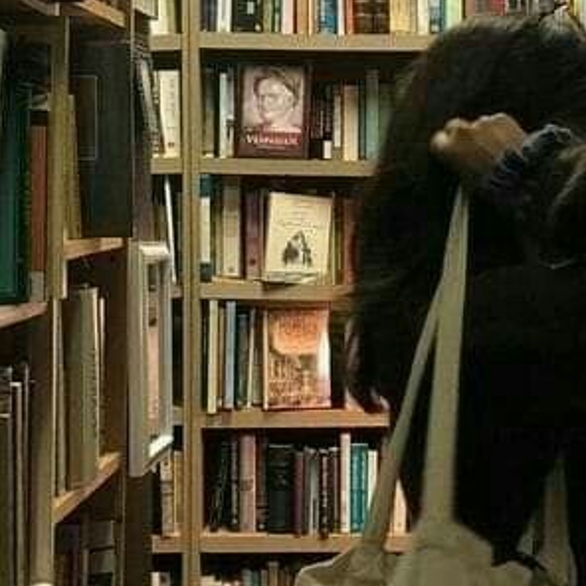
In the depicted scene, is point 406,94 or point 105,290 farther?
point 105,290

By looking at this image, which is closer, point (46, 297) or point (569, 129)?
point (569, 129)

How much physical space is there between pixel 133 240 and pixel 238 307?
1726mm

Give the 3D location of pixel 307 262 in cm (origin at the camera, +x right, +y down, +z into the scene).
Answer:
(4, -7, 405)

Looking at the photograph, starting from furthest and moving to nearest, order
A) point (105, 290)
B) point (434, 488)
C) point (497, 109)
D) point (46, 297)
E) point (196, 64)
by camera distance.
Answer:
point (196, 64) > point (105, 290) > point (46, 297) > point (497, 109) > point (434, 488)

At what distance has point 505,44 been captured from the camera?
4.73ft

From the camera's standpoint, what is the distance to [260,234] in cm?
408

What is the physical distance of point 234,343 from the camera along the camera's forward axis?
4033 millimetres

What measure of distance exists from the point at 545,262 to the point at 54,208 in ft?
2.25

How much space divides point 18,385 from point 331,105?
243 centimetres

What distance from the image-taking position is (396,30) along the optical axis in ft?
13.3

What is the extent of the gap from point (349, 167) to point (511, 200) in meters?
2.72

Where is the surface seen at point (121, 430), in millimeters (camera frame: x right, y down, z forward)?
(-228, 184, 2340)

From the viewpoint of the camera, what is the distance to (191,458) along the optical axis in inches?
156

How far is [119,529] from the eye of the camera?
7.53ft

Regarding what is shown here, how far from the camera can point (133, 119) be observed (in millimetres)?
2233

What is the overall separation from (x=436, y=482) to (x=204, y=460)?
2859mm

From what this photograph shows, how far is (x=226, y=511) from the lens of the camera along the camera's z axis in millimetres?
4048

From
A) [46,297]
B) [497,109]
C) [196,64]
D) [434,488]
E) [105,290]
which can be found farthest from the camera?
[196,64]

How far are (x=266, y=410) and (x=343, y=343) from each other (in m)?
2.52

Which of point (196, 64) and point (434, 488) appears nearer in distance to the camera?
point (434, 488)

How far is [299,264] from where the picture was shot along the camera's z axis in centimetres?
405

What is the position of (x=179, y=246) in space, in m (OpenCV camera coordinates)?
(-0.26, -0.10, 4.01)
